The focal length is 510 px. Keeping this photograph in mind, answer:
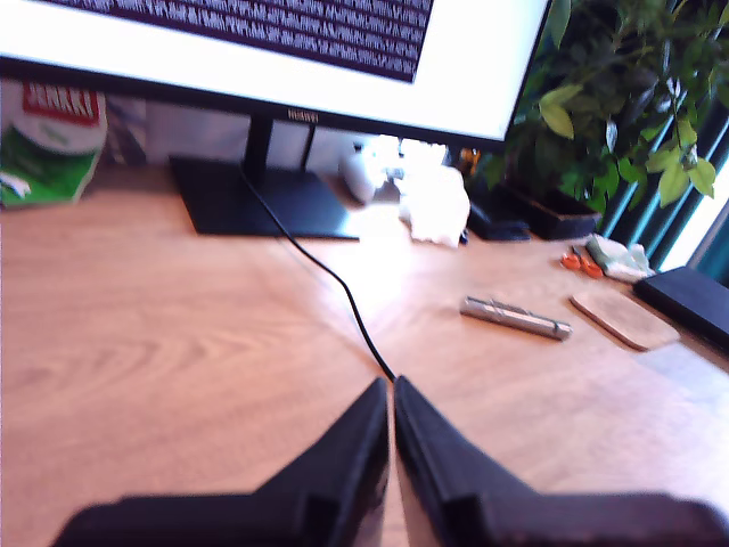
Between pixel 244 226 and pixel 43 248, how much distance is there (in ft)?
0.52

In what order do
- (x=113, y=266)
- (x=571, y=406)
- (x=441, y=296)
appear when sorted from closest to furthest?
(x=113, y=266) → (x=571, y=406) → (x=441, y=296)

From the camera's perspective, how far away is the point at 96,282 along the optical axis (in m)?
0.36

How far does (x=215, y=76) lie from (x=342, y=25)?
0.411 ft

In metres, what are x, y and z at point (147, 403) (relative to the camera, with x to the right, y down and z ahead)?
(-0.130, 0.068, 0.294)

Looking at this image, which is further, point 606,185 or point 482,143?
point 606,185

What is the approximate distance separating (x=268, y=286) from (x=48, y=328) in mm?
153

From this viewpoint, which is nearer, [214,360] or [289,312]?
[214,360]

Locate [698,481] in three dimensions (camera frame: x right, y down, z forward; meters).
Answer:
(0.249, 0.153, 0.400)

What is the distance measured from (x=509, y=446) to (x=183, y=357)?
22.9 centimetres

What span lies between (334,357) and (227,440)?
0.344ft

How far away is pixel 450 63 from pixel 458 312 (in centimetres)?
27.3

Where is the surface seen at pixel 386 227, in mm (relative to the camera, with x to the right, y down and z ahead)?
(11, -63, 570)

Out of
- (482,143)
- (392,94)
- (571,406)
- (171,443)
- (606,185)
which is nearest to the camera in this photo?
(171,443)

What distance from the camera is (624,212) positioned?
3.463ft

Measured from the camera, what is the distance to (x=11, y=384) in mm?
276

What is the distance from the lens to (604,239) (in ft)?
2.34

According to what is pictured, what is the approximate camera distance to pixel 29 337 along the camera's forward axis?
0.996ft

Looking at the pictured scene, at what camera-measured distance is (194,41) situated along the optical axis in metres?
0.43

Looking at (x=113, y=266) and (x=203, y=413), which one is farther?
(x=113, y=266)

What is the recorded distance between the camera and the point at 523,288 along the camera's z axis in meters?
0.56

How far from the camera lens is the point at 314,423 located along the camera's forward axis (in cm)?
32.2

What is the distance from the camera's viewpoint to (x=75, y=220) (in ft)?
1.33
